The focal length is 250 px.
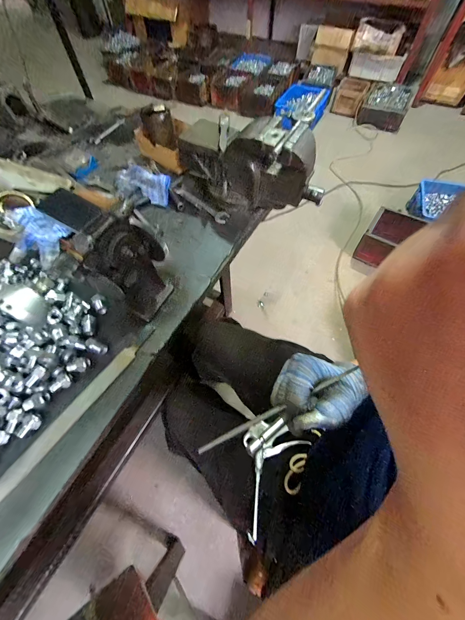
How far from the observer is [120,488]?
2.445 ft

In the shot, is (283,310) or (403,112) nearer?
(283,310)

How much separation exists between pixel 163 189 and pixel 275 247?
0.814 metres

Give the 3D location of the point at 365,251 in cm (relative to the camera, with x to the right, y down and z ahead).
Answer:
(65.8, -29.2, 122.5)

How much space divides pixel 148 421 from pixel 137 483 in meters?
0.191

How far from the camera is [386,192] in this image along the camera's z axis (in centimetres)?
160.5

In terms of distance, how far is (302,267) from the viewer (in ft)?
4.152

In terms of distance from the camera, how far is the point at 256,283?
1192 mm

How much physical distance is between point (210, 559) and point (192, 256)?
33.75 inches

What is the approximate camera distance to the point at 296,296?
1190 mm

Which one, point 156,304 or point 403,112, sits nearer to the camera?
point 156,304

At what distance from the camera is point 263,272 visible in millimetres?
1227

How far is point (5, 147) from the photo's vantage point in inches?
29.58

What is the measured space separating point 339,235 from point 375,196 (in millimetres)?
383

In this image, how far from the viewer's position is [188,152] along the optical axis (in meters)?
0.553

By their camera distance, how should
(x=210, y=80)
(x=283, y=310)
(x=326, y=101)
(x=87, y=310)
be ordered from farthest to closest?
(x=210, y=80)
(x=326, y=101)
(x=283, y=310)
(x=87, y=310)

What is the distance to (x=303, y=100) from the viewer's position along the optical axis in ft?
6.806

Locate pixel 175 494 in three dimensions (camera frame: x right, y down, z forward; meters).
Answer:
(-0.185, 0.593, 0.798)

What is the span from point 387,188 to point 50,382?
1.976 meters

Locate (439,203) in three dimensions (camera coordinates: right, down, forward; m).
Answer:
(1.116, -0.576, 1.339)

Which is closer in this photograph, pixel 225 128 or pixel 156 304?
pixel 156 304

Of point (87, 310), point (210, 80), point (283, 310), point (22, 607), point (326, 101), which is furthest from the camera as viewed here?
point (210, 80)

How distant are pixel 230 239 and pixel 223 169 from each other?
15.3cm
